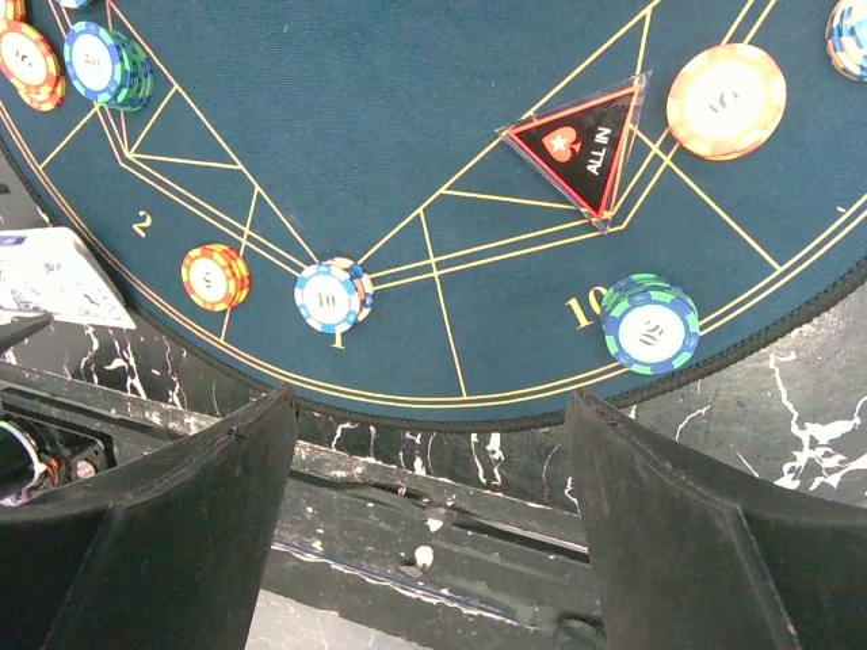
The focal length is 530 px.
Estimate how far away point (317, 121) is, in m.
0.28
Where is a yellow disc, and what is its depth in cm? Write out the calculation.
Position in the image: (726, 95)
Edges: (722, 46), (730, 155)
Size in the image = sqrt((730 - 722)**2 + (155 - 46)**2) = 109 px
Real size ~ 4.0 cm
Distance = focal length * real size / size in the image = 530 * 4.0 / 109 = 19.4 cm
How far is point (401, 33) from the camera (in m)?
0.25
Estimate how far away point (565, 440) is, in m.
0.30
